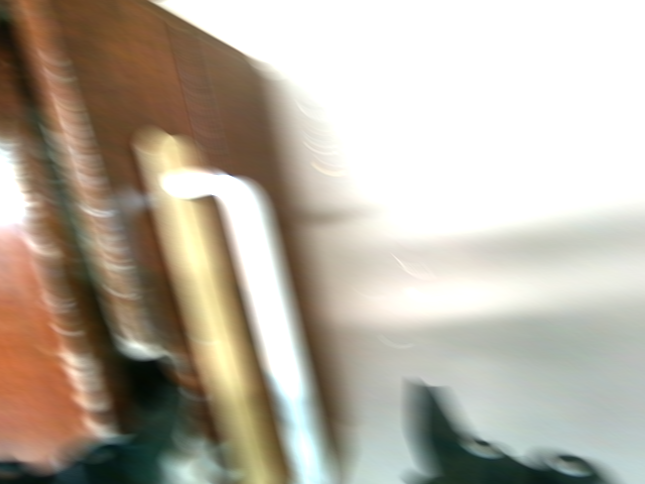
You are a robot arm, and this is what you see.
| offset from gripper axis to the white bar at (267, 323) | 15 mm to the left and 29 mm up |
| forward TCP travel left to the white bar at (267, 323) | 6 mm |
